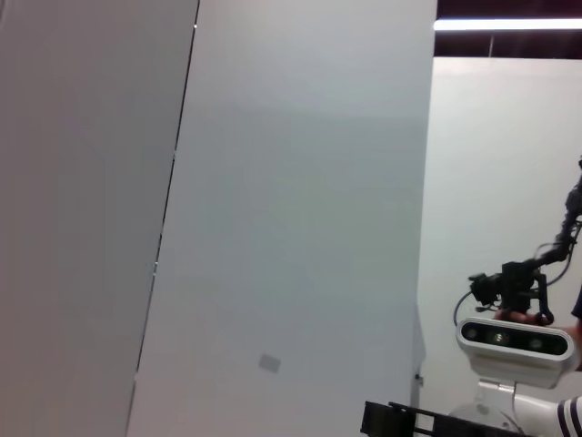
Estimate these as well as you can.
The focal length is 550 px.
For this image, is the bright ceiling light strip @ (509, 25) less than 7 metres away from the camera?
Yep
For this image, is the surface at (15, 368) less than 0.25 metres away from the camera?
Nope
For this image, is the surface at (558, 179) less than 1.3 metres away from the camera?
Nope
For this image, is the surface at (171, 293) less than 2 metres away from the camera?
Yep
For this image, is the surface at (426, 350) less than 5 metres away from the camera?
Yep
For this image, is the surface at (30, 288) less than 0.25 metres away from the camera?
Nope
